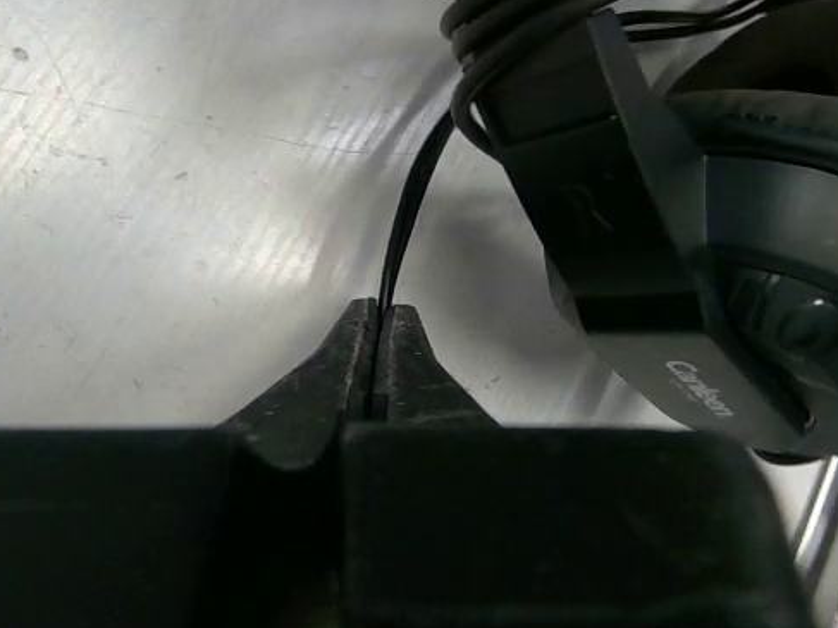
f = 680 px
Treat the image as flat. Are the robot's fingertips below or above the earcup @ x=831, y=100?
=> Below.
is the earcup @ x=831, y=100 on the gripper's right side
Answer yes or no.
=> Yes.
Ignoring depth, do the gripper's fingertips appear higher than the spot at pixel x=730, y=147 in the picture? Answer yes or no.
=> No.
